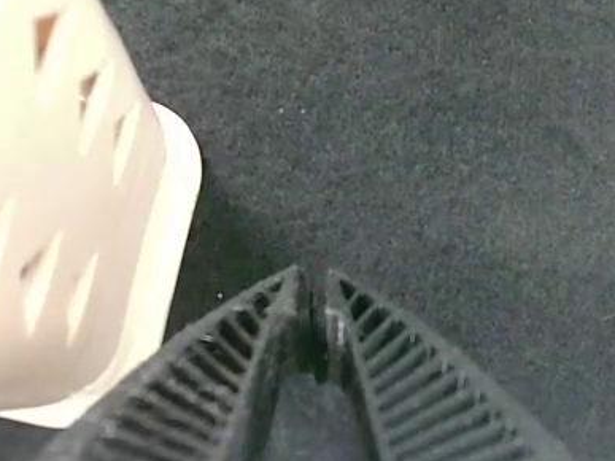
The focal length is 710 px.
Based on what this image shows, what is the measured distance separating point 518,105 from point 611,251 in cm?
4.1

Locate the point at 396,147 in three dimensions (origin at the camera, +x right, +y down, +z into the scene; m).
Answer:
(0.021, -0.020, 0.169)

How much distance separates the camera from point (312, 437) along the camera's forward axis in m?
0.154

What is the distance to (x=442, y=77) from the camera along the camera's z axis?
17.3 cm

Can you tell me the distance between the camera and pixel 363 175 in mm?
167

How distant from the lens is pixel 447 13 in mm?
177

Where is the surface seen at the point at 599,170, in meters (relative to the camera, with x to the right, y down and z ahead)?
(0.071, -0.014, 0.167)

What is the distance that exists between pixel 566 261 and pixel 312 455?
71mm

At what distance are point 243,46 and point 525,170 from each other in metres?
0.075

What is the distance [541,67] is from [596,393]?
0.079m

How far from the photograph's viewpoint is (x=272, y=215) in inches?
6.52

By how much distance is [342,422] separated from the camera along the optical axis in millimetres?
154

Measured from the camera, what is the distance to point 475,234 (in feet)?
0.538

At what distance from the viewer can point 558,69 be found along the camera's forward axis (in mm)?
173

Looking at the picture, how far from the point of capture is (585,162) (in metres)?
0.167

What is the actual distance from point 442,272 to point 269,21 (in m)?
0.075

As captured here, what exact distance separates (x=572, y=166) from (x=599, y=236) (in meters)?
0.018

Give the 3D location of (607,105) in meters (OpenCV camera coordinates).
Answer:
(0.074, -0.031, 0.171)
